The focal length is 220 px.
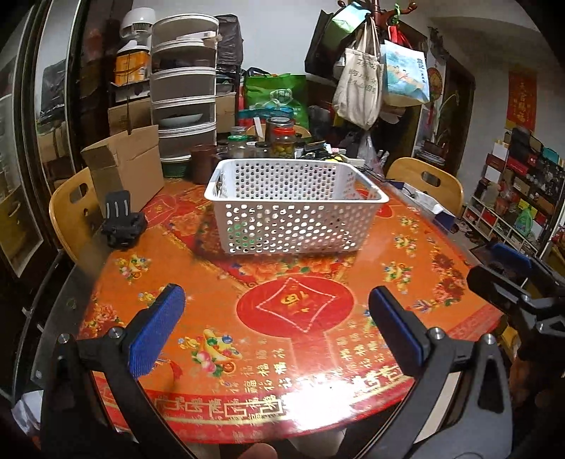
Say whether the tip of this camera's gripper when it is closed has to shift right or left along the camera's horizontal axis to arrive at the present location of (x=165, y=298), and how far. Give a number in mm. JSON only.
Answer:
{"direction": "left", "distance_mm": 53}

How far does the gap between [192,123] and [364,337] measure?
0.760 m

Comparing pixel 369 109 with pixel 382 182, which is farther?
pixel 369 109

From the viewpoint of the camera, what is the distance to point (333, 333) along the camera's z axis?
26.5cm

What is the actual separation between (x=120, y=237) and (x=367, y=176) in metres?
0.851

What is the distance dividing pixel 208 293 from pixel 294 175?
1.082ft

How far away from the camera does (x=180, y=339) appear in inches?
9.37

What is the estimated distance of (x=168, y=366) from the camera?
0.662ft

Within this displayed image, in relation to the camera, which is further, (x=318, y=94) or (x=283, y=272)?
(x=318, y=94)

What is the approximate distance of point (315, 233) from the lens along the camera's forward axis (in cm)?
35.5

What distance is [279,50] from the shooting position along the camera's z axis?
118.2 cm

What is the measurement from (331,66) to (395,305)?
124.9 centimetres

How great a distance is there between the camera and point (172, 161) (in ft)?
2.147

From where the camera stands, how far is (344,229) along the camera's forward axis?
0.358 m

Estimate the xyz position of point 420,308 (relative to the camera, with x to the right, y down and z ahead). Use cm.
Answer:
(24.7, 14.8, 29.0)

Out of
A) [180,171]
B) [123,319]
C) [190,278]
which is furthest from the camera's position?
[180,171]

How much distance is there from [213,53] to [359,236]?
74.5 centimetres

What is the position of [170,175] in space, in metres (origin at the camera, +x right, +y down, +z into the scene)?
(-0.373, -0.164, 0.684)

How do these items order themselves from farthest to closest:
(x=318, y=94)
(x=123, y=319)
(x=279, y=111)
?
(x=318, y=94) → (x=279, y=111) → (x=123, y=319)

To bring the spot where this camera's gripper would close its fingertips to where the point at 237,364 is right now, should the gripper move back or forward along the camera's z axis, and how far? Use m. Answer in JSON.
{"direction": "forward", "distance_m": 0.091}

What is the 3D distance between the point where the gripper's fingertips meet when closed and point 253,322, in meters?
0.182

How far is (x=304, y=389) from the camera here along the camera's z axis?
0.648 ft

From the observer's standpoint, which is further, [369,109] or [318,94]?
[318,94]

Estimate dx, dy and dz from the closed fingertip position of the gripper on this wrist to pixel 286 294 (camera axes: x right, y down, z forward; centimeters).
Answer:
(1.5, 7.8, 19.1)

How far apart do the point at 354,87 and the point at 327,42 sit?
0.288m

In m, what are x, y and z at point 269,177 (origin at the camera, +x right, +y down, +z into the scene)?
(-0.017, -0.105, 0.503)

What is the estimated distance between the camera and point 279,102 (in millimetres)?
1120
